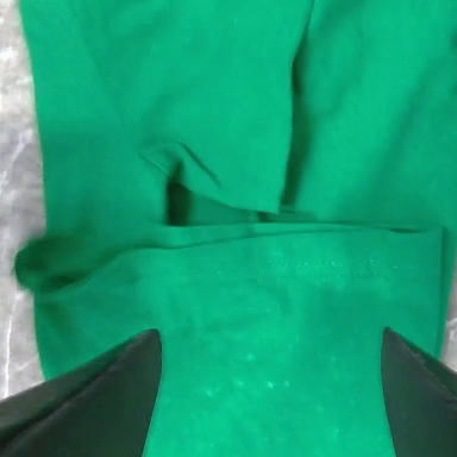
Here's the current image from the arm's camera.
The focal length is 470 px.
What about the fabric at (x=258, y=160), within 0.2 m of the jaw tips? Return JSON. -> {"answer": true}
